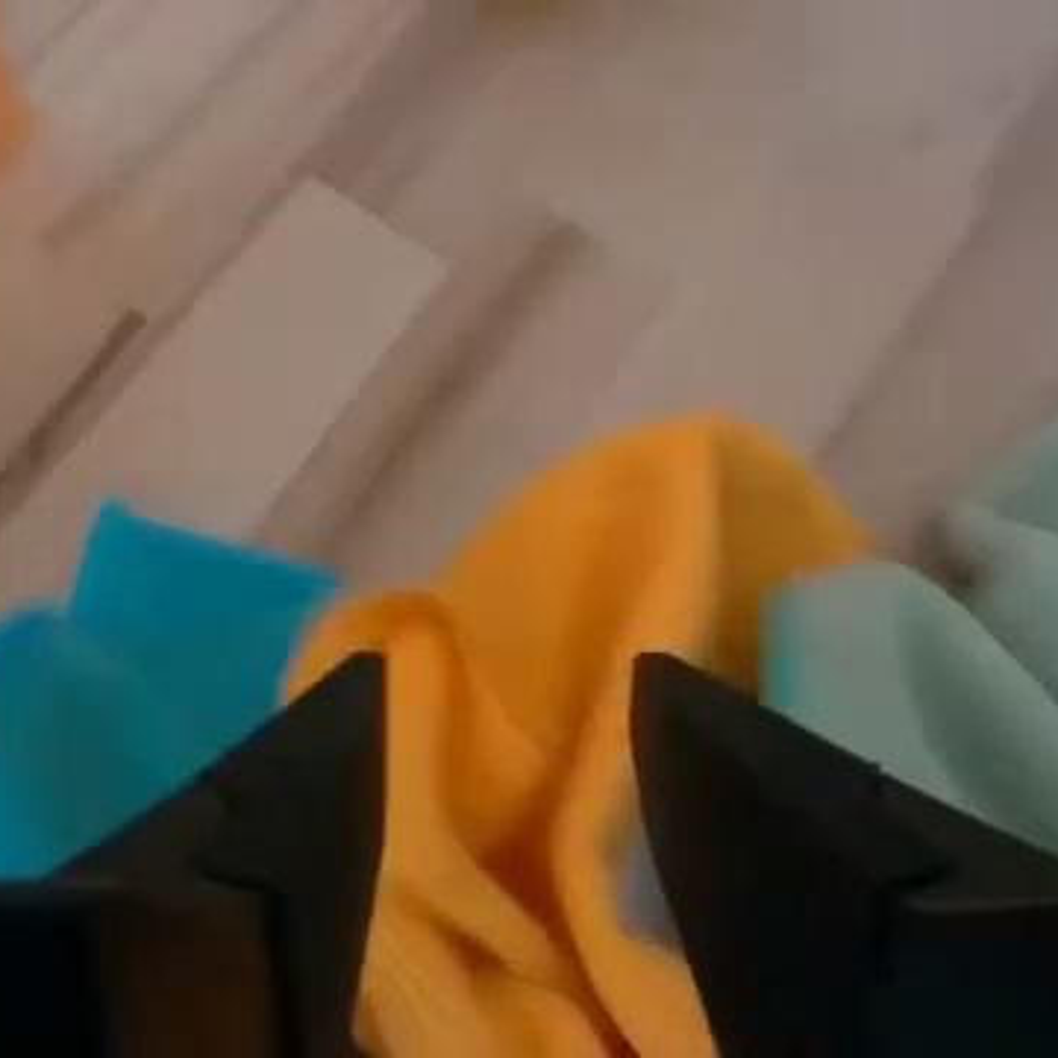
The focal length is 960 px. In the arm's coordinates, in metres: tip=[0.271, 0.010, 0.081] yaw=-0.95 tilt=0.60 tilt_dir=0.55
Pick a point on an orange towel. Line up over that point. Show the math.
Orange towel: at (504, 736)
Where the gripper would land: (482, 732)
Error right in the picture ≈ 0.004 m
Error up in the picture ≈ -0.001 m
Picture right, in the arm's axes = (cos(yaw), sin(yaw)) = (cos(-0.95), sin(-0.95)) = (0.582, -0.813)
Picture up, in the arm's axes = (-sin(yaw), cos(yaw)) = (0.813, 0.582)
Move = error right · picture right + error up · picture up = 0.004 · (0.582, -0.813) + (-0.001) · (0.813, 0.582) = (0.002, -0.004) m
New position = tip + move = (0.271, 0.010) + (0.002, -0.004) = (0.273, 0.006) m
Length of the move = √(0.002² + (-0.004)²) = 0.004 m
Lined up already (within 0.02 m)? 0.004 < 0.02, so yes
